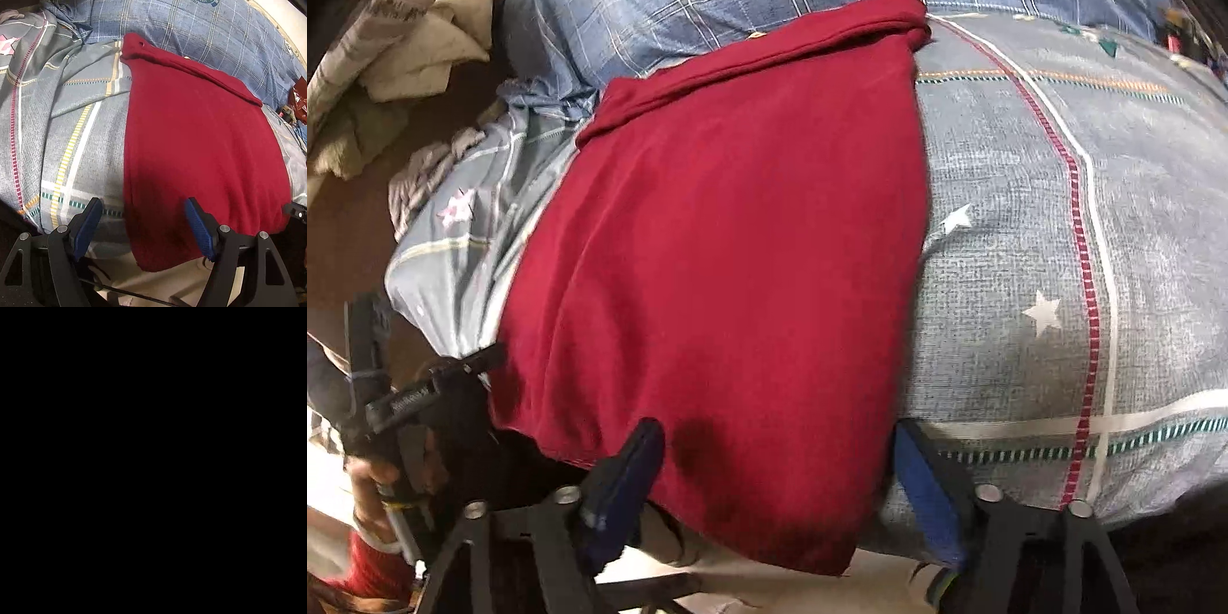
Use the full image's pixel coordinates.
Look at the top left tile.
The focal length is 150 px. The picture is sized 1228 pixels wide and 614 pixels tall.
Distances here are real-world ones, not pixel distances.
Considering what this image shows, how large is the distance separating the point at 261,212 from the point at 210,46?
0.464m

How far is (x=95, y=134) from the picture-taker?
0.156 meters

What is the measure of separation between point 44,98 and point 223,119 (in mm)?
268

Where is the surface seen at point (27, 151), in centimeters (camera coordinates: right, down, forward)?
(-13.9, -0.4, 11.7)

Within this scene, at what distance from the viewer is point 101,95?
18.5 cm

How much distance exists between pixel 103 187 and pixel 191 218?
87 millimetres

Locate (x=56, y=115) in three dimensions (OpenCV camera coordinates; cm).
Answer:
(-12.7, -5.2, 15.6)

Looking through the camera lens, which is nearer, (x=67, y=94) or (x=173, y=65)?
(x=67, y=94)

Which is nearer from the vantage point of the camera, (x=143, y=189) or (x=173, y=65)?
(x=143, y=189)

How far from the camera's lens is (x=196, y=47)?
1.155 feet

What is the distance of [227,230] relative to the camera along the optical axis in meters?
0.069

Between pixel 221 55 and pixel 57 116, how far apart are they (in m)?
0.482

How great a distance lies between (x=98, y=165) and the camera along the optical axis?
0.464ft

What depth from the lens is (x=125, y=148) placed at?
5.88 inches

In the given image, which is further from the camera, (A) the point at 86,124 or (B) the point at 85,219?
(A) the point at 86,124

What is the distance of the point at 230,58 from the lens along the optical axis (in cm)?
35.2

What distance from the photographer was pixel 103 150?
149mm
